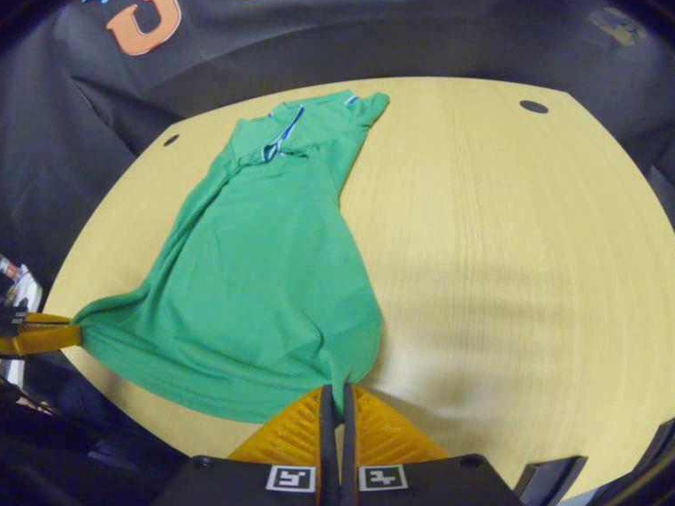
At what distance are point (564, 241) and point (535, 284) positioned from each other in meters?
0.067

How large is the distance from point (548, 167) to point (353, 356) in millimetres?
327

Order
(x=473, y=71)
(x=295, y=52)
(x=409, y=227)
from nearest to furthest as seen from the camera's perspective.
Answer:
1. (x=409, y=227)
2. (x=473, y=71)
3. (x=295, y=52)

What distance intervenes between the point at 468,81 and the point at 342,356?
1.989 ft

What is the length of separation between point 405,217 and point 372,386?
0.174 meters

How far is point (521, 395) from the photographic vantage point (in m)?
0.148

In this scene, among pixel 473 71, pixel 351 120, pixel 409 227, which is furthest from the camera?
pixel 473 71

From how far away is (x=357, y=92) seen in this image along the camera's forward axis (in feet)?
1.571

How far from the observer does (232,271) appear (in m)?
0.278

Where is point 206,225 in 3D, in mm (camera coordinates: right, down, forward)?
(-164, -41, 329)

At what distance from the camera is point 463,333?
7.50 inches

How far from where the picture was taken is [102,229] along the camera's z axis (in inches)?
17.53

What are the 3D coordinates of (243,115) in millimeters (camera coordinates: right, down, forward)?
(-209, -355, 547)

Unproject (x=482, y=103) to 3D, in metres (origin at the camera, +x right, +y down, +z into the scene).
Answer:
(0.243, -0.288, 0.369)

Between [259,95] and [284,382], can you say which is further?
[259,95]

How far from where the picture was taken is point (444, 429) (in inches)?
5.96

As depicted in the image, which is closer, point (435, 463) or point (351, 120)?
point (435, 463)

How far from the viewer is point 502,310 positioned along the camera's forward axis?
0.627 feet

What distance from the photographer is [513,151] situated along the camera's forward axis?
286 millimetres

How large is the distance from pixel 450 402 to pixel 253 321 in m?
0.180

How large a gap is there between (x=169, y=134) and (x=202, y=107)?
13.0 centimetres

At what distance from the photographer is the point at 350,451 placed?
0.076 meters

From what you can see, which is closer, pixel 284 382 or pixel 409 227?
pixel 284 382
